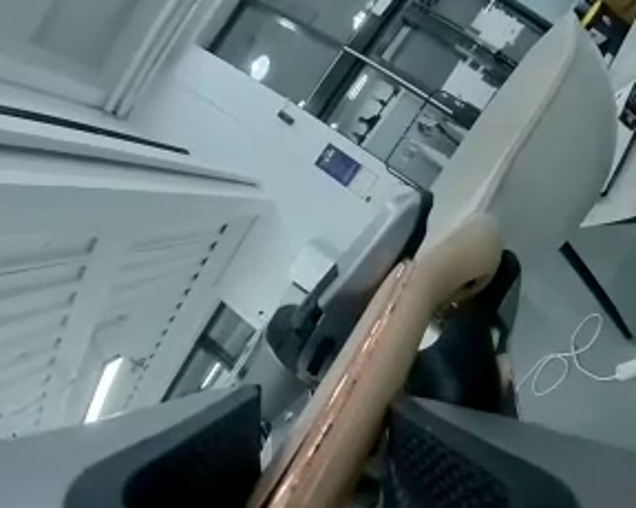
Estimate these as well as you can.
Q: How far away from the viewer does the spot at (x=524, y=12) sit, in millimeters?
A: 2784
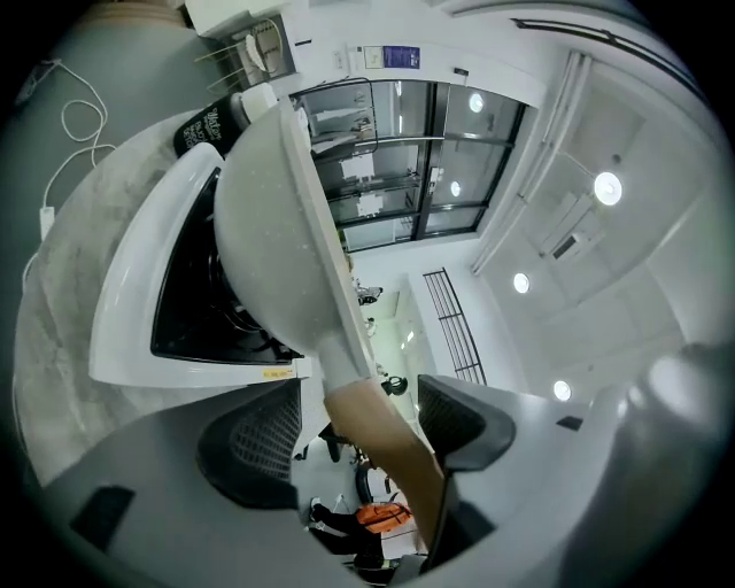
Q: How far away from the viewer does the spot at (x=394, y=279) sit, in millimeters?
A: 5107
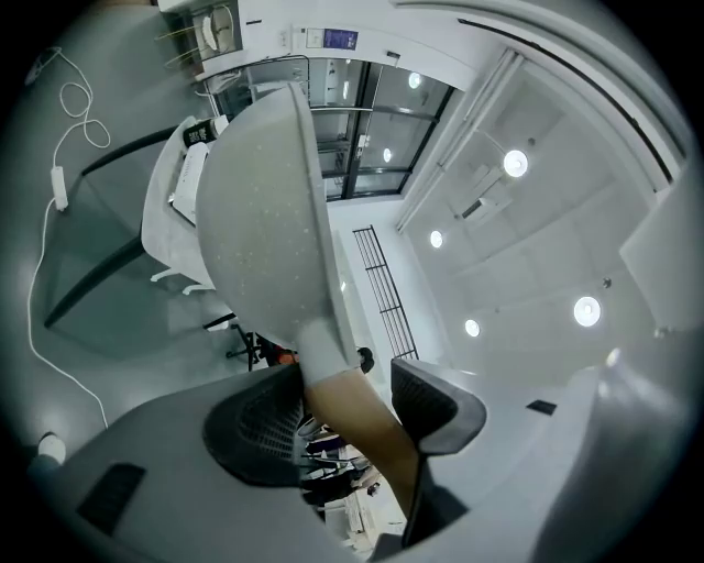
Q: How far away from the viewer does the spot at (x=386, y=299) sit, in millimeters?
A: 4881
